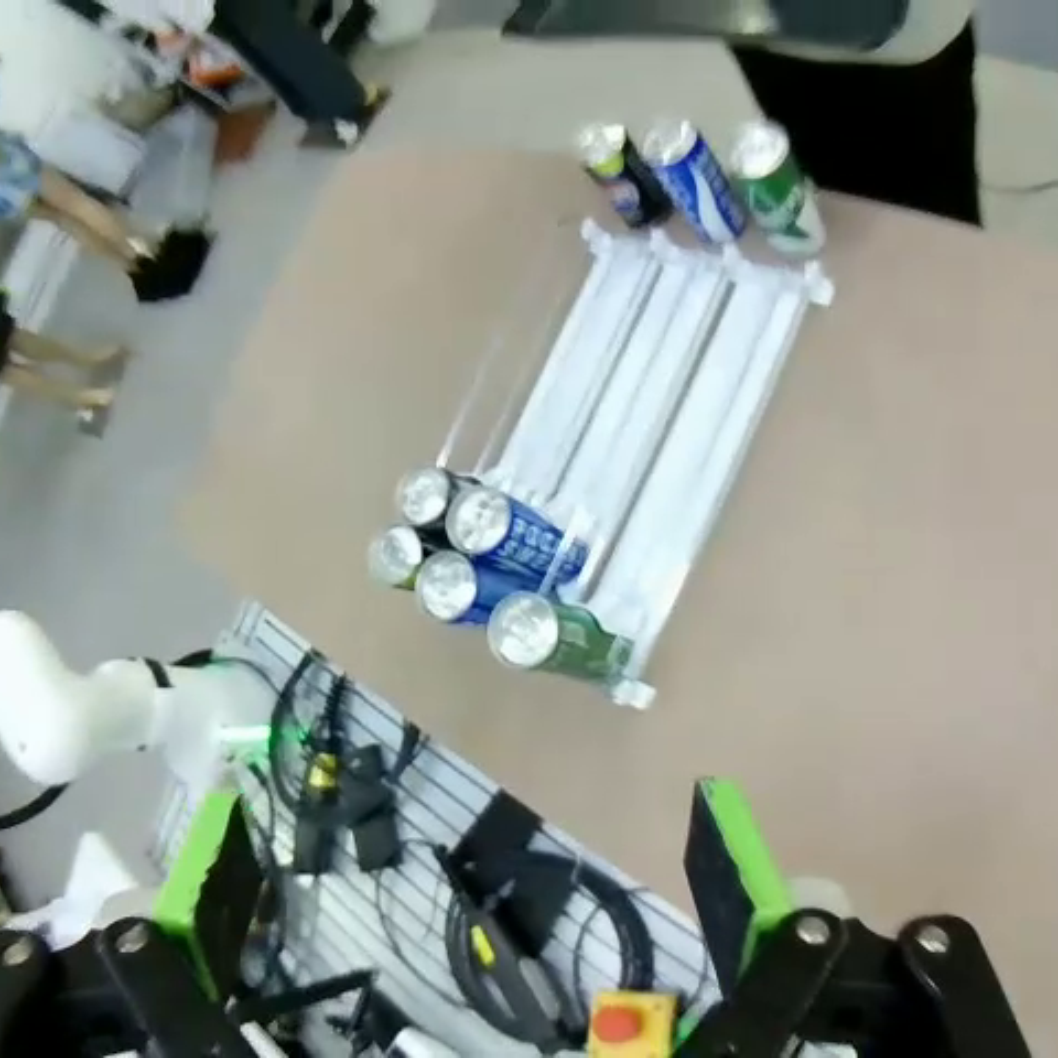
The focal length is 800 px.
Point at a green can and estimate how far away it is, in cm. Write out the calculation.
Location: (538, 633)
Edge pixels: (554, 670), (565, 605)
Apparent size = sqrt((565 - 554)**2 + (670 - 605)**2) = 66 px
Actual size ~ 4.4 cm
Distance from the camera = focal length * actual size / apparent size = 800 * 4.4 / 66 = 53.3 cm
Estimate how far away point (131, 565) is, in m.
2.720
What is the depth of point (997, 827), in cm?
45.4
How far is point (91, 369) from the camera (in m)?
3.136
